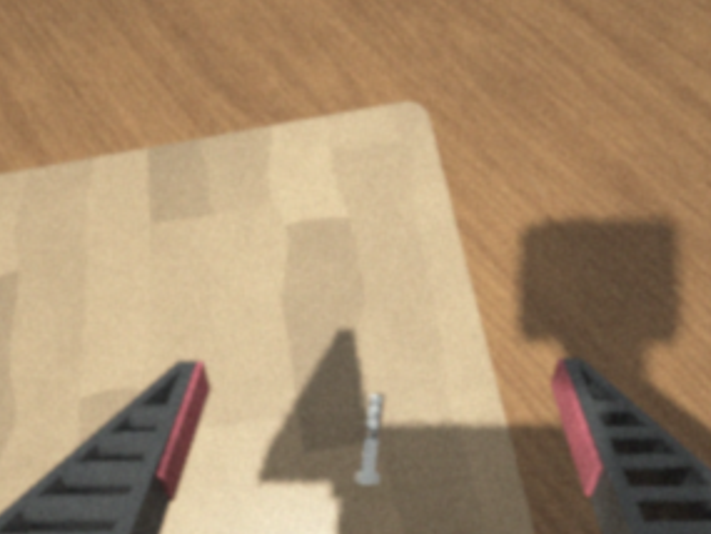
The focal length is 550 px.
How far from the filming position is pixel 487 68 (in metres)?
0.28

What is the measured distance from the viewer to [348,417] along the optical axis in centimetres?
21.8

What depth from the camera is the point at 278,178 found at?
26.8cm

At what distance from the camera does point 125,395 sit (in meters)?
0.23

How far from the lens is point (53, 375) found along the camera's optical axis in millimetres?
241

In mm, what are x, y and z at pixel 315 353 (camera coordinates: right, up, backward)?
(-16, -36, -231)

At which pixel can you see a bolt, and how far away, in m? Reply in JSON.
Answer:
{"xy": [370, 445], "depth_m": 0.207}

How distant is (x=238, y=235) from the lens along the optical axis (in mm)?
258

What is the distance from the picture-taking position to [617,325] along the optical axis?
0.22 metres

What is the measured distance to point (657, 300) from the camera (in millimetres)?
222

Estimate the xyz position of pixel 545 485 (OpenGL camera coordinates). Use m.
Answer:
(0.071, -0.082, -0.199)
